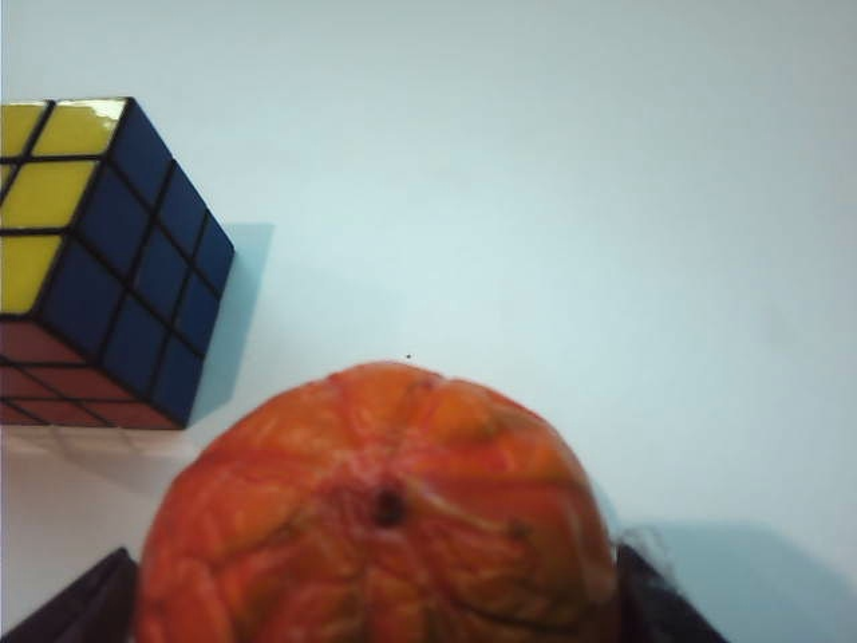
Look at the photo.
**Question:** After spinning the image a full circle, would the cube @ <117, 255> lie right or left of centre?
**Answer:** left

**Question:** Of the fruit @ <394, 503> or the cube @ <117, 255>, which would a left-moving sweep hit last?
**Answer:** the cube

